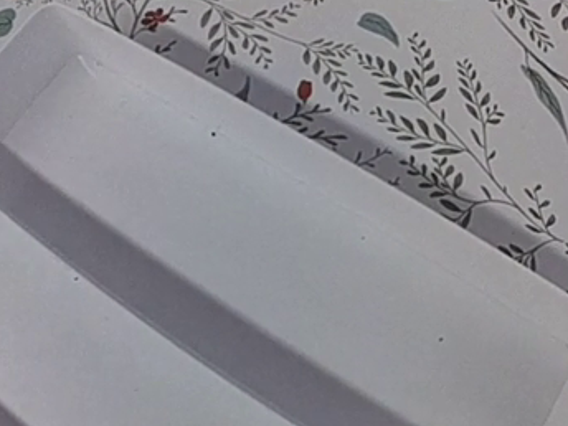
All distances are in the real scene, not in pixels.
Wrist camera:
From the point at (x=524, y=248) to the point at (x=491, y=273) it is 1.3 inches.
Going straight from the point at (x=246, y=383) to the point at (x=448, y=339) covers 2.9 inches.
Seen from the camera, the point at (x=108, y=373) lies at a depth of 7.8 inches.
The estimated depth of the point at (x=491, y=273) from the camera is 7.2 inches.
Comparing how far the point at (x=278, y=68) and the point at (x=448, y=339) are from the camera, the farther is the point at (x=278, y=68).
